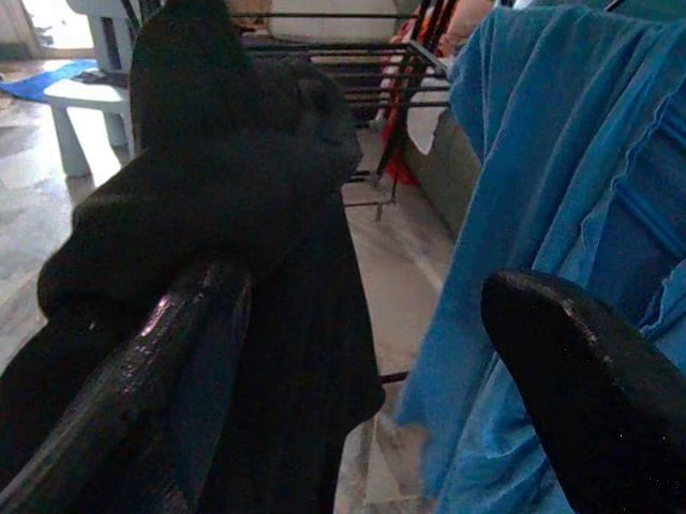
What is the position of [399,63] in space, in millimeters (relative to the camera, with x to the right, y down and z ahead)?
(115, -413, 921)

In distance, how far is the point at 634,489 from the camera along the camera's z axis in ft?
0.20

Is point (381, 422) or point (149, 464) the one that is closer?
point (149, 464)

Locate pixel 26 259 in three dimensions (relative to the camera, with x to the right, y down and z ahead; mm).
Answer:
(-745, 3, 1016)

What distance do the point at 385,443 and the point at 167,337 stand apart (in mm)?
790

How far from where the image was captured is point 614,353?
0.06m

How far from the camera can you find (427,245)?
1112 mm

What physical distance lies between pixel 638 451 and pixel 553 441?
0.78 inches

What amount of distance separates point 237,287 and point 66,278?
3.9 cm

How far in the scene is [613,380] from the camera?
62 mm

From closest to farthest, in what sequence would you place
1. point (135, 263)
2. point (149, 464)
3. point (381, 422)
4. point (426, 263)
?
point (149, 464) → point (135, 263) → point (381, 422) → point (426, 263)

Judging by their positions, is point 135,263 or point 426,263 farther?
point 426,263

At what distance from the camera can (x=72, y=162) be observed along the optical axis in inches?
48.86

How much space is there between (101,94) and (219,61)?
1241 millimetres

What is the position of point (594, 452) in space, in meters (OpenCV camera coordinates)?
(0.038, 0.030, 0.066)

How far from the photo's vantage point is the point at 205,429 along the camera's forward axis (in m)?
0.07

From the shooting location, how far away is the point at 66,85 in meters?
1.17

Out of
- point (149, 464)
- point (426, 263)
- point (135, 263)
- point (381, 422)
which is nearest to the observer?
point (149, 464)

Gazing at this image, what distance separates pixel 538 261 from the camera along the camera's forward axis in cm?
34.6

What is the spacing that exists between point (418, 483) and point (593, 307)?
770 millimetres

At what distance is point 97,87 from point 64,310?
1.31 metres

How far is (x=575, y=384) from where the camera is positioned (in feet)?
0.23

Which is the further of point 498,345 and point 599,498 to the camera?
point 498,345
